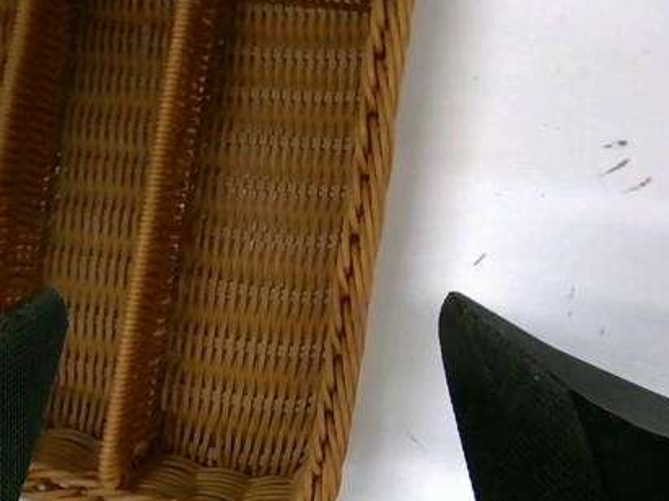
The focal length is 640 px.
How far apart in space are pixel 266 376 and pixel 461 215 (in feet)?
0.427

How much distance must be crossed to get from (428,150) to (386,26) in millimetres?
77

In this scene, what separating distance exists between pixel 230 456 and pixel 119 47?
23.0 centimetres

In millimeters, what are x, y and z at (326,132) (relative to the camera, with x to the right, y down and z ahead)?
(-5, -62, 333)

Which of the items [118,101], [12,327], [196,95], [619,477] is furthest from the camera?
[118,101]

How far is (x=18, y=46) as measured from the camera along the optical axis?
0.294m

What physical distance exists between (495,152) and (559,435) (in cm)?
25.7

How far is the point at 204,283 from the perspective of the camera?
337 mm

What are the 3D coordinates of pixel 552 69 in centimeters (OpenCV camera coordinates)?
(10.9, -9.1, 32.7)

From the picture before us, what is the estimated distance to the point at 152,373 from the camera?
0.319m

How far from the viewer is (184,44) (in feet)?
0.952

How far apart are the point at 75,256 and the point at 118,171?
0.174ft

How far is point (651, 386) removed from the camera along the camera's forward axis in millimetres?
324

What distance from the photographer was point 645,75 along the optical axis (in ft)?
1.057

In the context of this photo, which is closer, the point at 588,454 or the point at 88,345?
the point at 588,454

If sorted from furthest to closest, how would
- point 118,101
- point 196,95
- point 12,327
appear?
1. point 118,101
2. point 196,95
3. point 12,327

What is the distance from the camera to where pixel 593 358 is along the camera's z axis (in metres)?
0.326

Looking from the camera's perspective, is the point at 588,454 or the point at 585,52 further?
the point at 585,52

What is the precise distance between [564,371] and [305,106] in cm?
25.8

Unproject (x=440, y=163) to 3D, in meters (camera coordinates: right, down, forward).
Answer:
(0.053, -0.045, 0.333)

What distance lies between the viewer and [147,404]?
0.317 metres

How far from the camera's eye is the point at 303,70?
1.099ft

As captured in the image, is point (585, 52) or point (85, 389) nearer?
point (585, 52)
